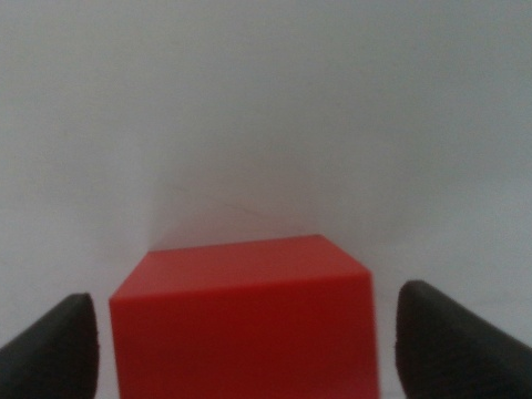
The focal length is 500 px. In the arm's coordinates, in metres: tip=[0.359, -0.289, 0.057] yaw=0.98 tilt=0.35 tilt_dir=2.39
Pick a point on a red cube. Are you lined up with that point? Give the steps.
Red cube: at (241, 327)
Going straight down, the gripper lands at: (257, 322)
Gap right in the picture: about -0.004 m
Gap up in the picture: about 0.004 m
Picture right, in the arm's axes = (cos(yaw), sin(yaw)) = (cos(0.98), sin(0.98)) = (0.557, 0.830)
Picture up, in the arm's axes = (-sin(yaw), cos(yaw)) = (-0.830, 0.557)
Move = gap right * picture right + gap up * picture up = -0.004 * (0.557, 0.830) + 0.004 * (-0.830, 0.557) = (-0.006, -0.001) m
Goal = tip + move = (0.359, -0.289) + (-0.006, -0.001) = (0.353, -0.290) m
Length of the move = sqrt((-0.006)^2 + (-0.001)^2) = 0.006 m
Lined up (within 0.02 m)? 0.006 < 0.02, so yes
